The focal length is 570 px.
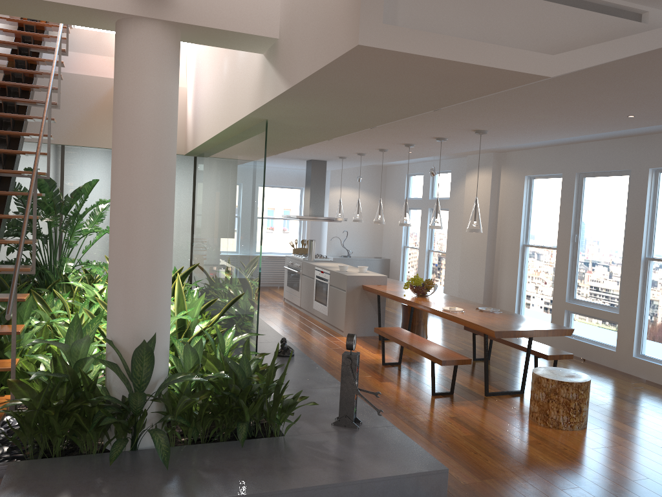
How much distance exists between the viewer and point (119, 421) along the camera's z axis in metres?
2.93

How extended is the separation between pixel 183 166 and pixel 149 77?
442cm

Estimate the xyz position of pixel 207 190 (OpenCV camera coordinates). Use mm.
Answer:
(-1337, -628, 6225)

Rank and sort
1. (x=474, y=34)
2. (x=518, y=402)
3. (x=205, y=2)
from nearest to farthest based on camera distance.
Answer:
(x=474, y=34) < (x=205, y=2) < (x=518, y=402)

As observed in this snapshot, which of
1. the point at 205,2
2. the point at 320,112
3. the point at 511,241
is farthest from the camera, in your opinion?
the point at 511,241

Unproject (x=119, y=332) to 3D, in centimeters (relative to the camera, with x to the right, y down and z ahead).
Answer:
(-110, 43, 297)

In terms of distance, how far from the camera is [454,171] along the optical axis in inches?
394

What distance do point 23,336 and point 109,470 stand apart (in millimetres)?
1551

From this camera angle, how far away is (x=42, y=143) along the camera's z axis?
6.60 meters

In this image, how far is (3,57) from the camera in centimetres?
554

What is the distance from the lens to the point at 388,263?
12215 mm

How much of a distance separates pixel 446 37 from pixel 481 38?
29cm

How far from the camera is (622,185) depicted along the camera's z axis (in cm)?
679

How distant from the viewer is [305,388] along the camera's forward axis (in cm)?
417

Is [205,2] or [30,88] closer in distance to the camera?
[205,2]

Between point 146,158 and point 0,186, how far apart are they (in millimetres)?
2199

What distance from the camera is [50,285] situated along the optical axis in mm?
5677

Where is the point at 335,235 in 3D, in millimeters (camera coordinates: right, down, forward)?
(103, -282, 12184)

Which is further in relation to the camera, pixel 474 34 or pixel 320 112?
pixel 320 112

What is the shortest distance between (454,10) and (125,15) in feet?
5.31

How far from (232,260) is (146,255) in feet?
6.27

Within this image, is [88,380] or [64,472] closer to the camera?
[64,472]

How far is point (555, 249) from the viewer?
25.5 feet
